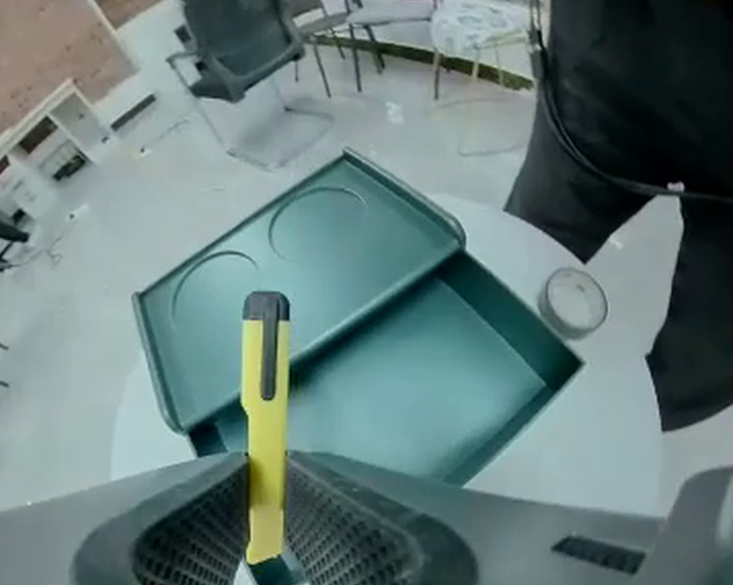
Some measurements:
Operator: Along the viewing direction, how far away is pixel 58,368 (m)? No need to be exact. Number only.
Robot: 1.50
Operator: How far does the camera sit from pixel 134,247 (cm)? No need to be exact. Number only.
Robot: 201
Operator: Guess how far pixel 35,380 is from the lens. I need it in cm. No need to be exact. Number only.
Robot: 145
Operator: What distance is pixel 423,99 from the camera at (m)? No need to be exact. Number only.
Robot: 2.39
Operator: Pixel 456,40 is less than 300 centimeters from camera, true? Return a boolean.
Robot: true
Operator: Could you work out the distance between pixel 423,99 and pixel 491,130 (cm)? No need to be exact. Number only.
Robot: 64
